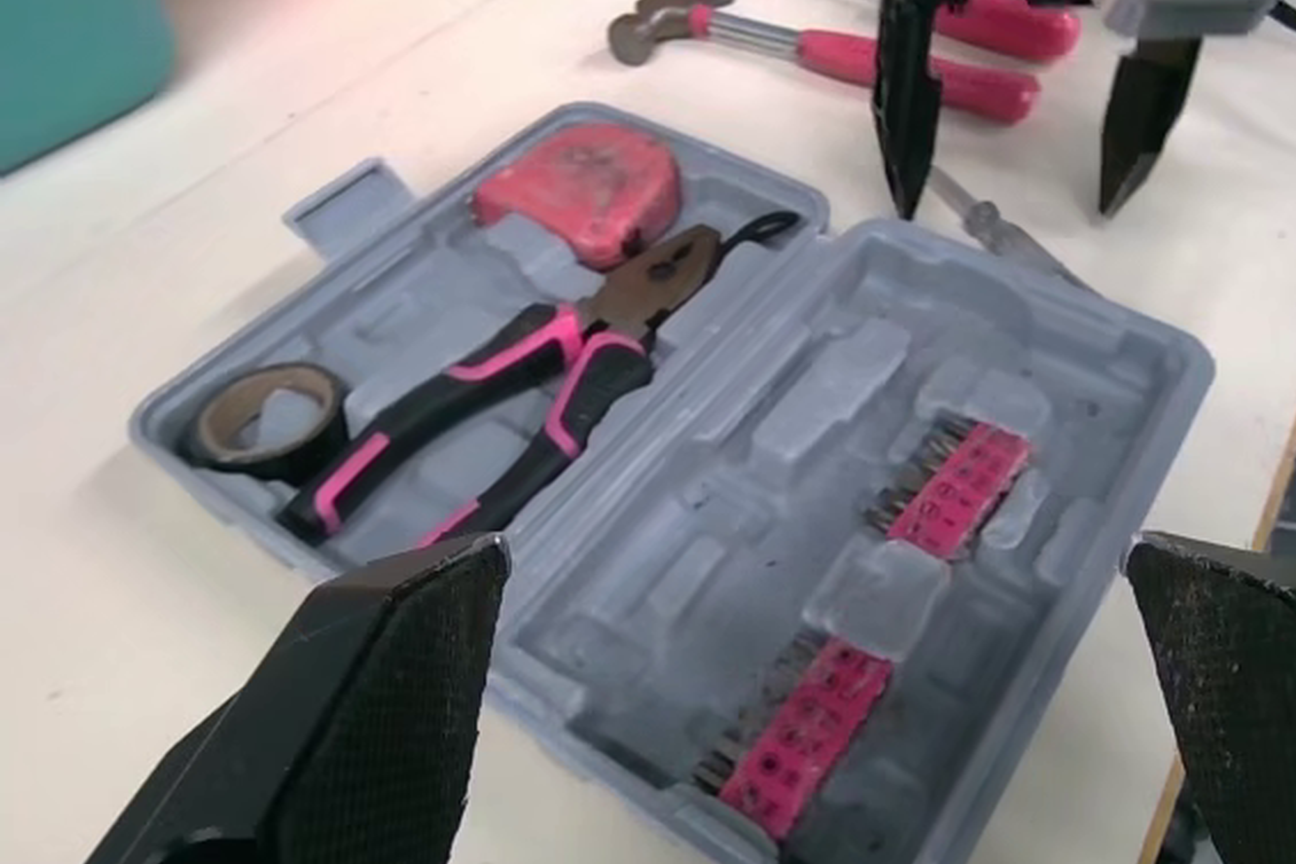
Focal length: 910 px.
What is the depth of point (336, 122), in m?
0.38
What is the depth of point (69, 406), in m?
0.29
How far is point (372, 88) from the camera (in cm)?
39.6
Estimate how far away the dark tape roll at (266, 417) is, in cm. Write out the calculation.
Physical size: about 4.4 cm
Opposite edges: (203, 407), (347, 431)
Size in the image = sqrt((347 - 203)^2 + (431 - 407)^2) = 146 px
Depth = focal length * physical size / size in the image = 910 * 4.4 / 146 = 27.4 cm
